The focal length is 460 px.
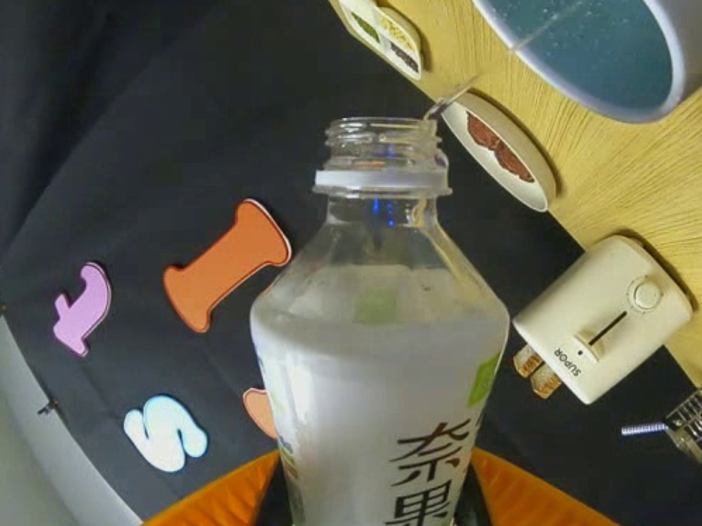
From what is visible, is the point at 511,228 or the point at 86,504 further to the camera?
the point at 86,504

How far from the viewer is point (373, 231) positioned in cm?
10.1

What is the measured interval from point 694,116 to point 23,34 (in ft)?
4.490

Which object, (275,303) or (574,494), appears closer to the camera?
(275,303)

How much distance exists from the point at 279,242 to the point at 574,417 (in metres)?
0.625

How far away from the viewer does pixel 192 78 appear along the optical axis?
3.114 feet

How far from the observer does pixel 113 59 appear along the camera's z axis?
1.020 metres

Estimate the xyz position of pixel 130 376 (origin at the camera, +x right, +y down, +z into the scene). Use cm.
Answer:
(-53.0, 30.9, 98.4)

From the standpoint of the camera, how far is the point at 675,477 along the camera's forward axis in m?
0.585

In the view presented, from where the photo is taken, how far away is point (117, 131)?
103.6cm

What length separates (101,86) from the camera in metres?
1.061

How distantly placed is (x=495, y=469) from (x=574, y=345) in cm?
32.0

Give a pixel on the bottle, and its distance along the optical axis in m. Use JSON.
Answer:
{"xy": [379, 397], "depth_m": 0.087}

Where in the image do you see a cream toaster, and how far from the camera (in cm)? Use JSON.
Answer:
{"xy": [602, 321], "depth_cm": 38.2}

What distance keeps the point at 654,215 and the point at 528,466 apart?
57.4 centimetres

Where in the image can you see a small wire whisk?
(699, 421)

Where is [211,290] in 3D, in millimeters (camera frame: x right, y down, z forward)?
(-276, 62, 885)

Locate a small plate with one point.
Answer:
(502,152)

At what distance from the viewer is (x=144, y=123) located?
0.996 metres

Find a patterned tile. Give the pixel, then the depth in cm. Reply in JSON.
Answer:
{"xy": [381, 31], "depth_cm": 51.0}

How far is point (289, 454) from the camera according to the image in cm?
10.7

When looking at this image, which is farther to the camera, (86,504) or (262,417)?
(86,504)
